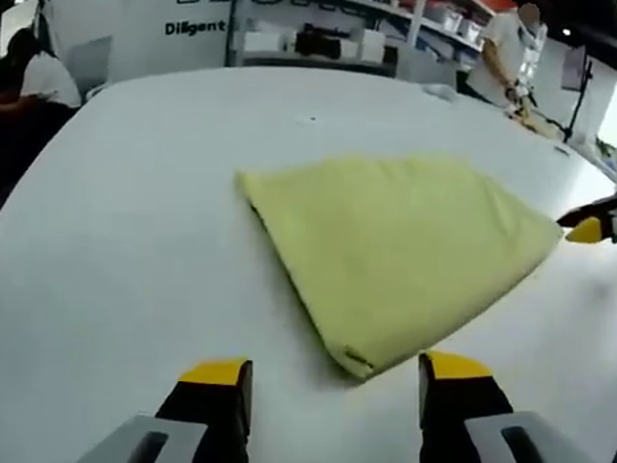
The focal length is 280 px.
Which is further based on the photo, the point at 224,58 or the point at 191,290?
the point at 224,58

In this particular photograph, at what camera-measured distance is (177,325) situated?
0.479 feet

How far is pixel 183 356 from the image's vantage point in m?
0.132

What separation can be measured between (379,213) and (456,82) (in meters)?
1.762

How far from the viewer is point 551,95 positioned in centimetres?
303.8

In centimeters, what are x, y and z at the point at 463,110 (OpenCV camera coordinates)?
(54.6, -43.9, 82.2)

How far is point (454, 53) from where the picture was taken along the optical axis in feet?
9.283

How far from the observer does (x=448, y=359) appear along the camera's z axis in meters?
0.091

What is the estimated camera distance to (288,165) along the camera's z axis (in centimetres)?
30.1

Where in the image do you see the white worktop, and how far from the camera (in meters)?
(125, 247), 0.184 meters

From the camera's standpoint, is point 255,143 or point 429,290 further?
point 255,143

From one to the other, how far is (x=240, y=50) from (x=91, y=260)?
1.944 metres

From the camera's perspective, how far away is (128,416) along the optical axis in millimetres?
98

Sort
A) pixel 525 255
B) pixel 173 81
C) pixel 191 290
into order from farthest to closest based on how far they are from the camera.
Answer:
pixel 173 81
pixel 525 255
pixel 191 290

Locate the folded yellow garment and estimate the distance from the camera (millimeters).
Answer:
(400,244), 215 millimeters

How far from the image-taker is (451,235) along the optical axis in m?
0.236

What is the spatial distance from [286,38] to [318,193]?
6.771ft

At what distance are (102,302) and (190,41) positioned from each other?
2.540 m

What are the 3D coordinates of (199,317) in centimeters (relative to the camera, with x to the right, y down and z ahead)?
(-6.5, 5.1, 15.3)
